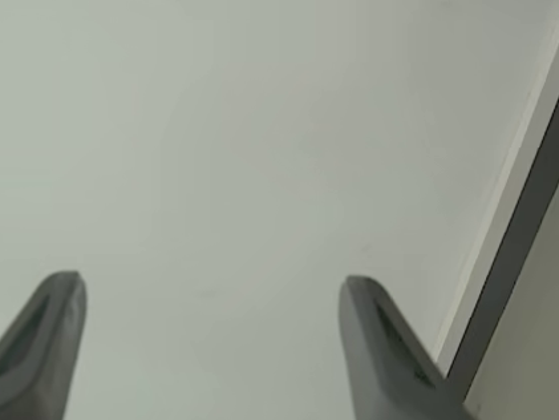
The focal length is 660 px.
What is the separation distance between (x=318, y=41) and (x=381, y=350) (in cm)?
58.1

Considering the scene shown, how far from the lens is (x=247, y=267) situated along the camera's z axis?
0.737 metres

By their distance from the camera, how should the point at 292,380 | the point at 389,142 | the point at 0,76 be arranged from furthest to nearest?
the point at 292,380
the point at 389,142
the point at 0,76

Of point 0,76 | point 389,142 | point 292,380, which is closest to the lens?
point 0,76

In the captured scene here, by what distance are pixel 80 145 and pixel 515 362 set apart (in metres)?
0.571

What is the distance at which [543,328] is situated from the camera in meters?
0.766

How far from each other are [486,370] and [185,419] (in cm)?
39.8

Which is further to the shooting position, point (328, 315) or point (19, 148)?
point (328, 315)

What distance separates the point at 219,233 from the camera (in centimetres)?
71.2

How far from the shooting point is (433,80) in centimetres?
68.3

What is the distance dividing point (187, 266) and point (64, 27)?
283mm

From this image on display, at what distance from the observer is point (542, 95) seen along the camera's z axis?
705mm

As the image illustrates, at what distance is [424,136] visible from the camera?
0.708m

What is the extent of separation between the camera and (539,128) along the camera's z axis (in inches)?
28.27

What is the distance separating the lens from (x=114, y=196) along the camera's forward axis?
0.669 meters

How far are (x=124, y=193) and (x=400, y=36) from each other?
318mm

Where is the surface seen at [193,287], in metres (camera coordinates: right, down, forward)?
(-0.101, 0.089, 0.735)

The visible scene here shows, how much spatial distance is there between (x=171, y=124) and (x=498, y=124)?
1.139 ft

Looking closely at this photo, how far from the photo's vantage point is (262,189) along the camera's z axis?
699mm

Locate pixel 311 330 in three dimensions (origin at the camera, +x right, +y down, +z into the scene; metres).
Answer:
(0.037, 0.147, 0.793)

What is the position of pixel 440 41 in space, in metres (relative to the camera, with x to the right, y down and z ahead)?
(0.156, -0.165, 0.667)

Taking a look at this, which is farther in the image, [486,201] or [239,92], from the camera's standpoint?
[486,201]

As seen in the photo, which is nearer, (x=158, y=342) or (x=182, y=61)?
(x=182, y=61)
